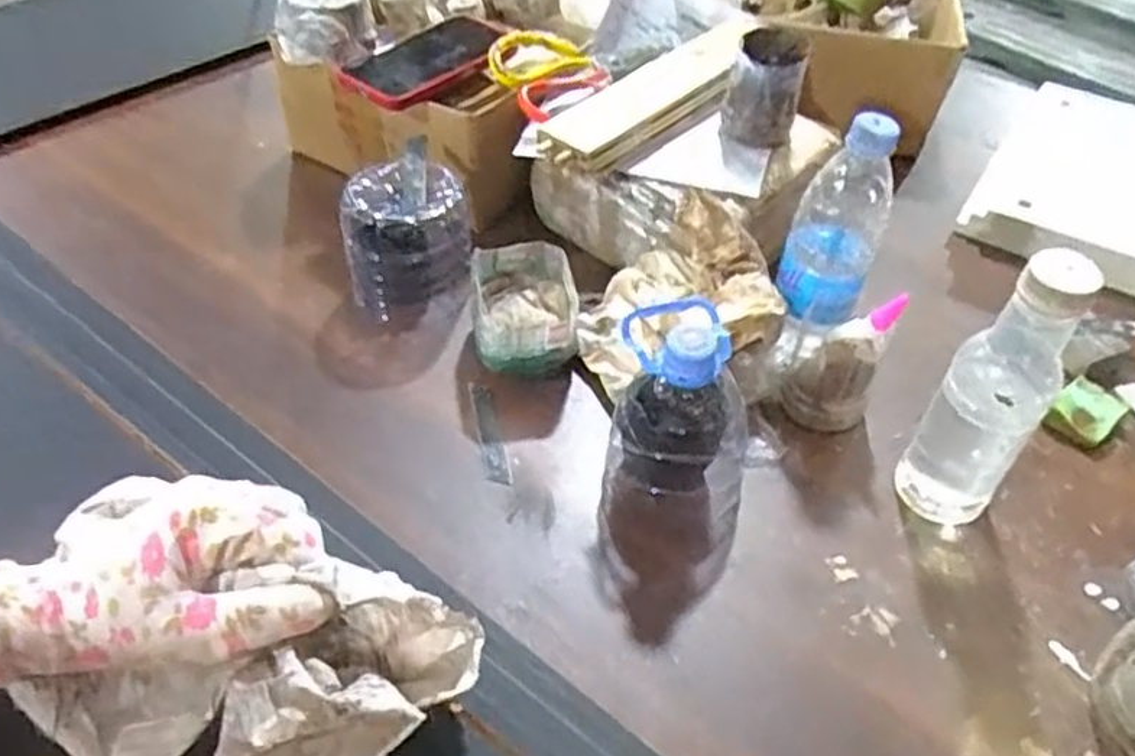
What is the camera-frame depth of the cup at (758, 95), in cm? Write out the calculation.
Opposite edges: (783, 26), (747, 147)
Actual span parallel to the image plane ≈ 11.0 cm
Span in the image = √((783 - 747)² + (147 - 26)²) = 126 px
Focal length ≈ 890 px
Distance = focal length × actual span / span in the image = 890 × 11.0 / 126 = 77.7 cm
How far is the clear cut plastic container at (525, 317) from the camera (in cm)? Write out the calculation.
Opposite edges: (526, 242), (526, 376)
Actual span parallel to the image plane ≈ 11.0 cm
Span in the image = 376 - 242 = 134 px
Distance = focal length × actual span / span in the image = 890 × 11.0 / 134 = 73.1 cm
